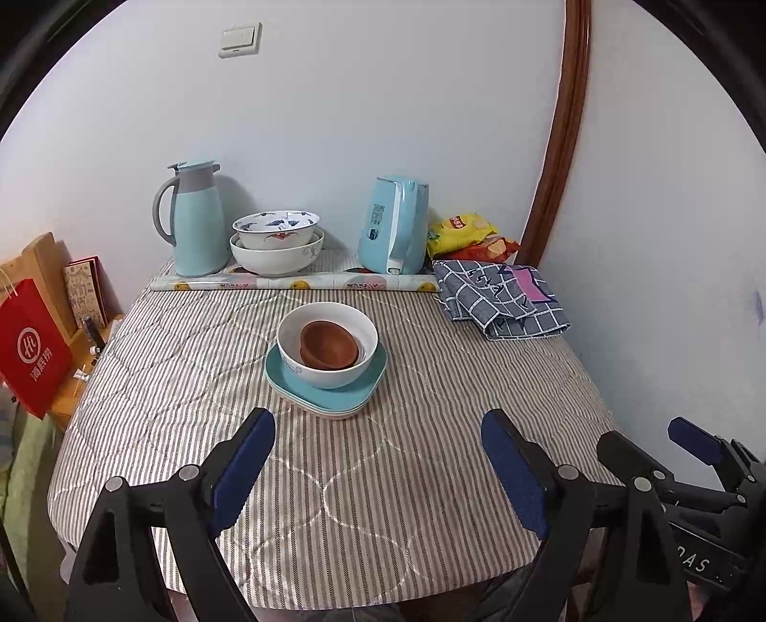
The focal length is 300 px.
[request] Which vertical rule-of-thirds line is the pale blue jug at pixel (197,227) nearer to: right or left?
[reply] Left
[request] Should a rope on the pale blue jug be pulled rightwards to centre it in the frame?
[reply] Yes
